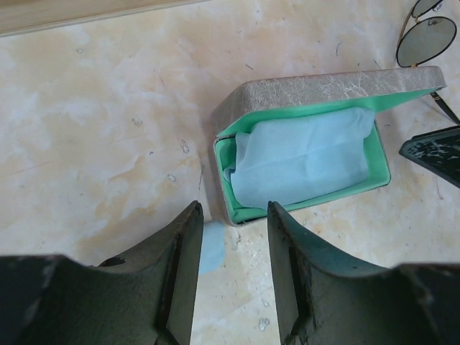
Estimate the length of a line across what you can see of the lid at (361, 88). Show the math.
Real size ≈ 16.2 cm
Edges: (213, 112), (443, 76)
Size in pixels = √((443 − 213)² + (112 − 76)²) = 233 px
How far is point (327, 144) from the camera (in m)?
0.236
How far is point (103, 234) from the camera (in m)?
0.183
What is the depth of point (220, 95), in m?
0.226
